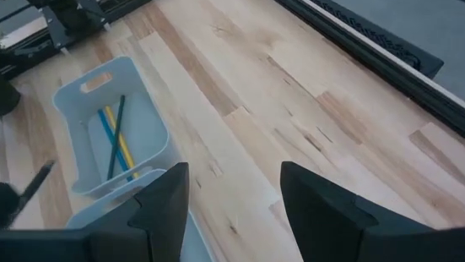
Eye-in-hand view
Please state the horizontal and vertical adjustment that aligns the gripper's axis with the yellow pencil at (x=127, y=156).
13.6 centimeters to the left; 14.0 centimeters down

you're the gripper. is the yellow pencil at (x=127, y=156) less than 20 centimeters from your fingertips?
no

